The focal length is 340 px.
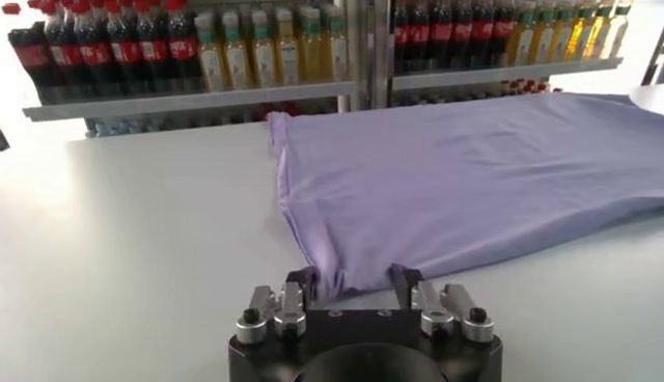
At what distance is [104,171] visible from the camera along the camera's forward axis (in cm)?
38.5

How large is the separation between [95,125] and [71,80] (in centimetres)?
30.1

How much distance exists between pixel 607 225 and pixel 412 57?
903 millimetres

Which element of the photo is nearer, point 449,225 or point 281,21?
point 449,225

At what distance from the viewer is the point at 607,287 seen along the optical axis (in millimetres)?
226

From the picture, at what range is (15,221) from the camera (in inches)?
12.04

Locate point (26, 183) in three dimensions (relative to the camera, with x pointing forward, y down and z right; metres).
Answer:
(0.368, -0.014, -0.332)

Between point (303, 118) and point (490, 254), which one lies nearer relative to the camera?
point (490, 254)

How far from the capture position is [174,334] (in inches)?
7.93

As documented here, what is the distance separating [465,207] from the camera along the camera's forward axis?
30.7 centimetres

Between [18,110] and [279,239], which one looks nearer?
[279,239]

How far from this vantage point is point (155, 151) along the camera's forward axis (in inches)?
16.94

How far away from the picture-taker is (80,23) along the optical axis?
836mm

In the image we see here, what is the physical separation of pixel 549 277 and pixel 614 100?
0.483m

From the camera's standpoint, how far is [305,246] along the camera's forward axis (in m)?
0.259

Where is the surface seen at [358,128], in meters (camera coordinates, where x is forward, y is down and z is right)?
(0.477, -0.095, 0.037)

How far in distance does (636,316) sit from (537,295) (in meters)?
0.053

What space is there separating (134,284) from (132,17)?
90.4 centimetres

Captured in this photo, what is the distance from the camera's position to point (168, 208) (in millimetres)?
321

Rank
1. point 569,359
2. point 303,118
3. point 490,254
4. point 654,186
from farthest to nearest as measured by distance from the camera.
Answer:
point 303,118
point 654,186
point 490,254
point 569,359

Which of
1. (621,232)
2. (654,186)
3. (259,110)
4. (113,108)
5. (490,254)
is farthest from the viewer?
(259,110)

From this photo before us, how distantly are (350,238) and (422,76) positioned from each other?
3.053ft

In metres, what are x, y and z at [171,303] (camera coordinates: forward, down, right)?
(0.222, 0.070, -0.104)
